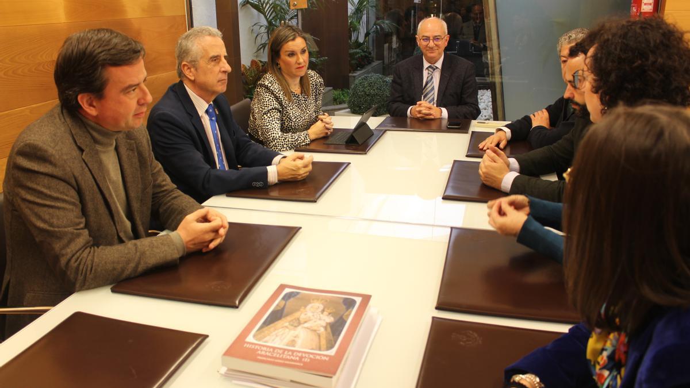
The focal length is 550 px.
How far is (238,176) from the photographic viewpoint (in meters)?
2.12

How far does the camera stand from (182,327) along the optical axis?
3.94ft

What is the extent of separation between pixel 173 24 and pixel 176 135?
2.08 m

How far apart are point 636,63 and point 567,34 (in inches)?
61.1

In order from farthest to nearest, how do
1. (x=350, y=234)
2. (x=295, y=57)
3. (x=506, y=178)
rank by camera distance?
1. (x=295, y=57)
2. (x=506, y=178)
3. (x=350, y=234)

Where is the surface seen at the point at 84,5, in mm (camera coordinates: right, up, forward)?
(-1435, 1038, 3004)

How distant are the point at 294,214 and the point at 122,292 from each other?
672 millimetres

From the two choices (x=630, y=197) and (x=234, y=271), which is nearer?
(x=630, y=197)

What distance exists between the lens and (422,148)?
2715 mm

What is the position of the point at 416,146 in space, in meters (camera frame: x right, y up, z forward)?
(0.36, 0.24, 2.77)

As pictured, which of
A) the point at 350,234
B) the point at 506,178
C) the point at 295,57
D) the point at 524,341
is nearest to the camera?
the point at 524,341

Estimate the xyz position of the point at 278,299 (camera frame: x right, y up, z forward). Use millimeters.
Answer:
(-149, -236, 1224)

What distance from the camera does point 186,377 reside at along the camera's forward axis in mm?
1036

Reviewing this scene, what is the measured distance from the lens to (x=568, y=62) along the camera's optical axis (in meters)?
2.32

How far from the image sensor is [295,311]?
116cm

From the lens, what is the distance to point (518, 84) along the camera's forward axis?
516 centimetres

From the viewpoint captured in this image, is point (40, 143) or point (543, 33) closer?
point (40, 143)

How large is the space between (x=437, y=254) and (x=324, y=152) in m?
1.23

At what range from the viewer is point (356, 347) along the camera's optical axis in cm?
109

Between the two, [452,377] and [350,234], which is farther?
[350,234]

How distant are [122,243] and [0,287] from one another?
472 millimetres

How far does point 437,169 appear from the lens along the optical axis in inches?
92.7

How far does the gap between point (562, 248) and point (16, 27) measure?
8.37 ft
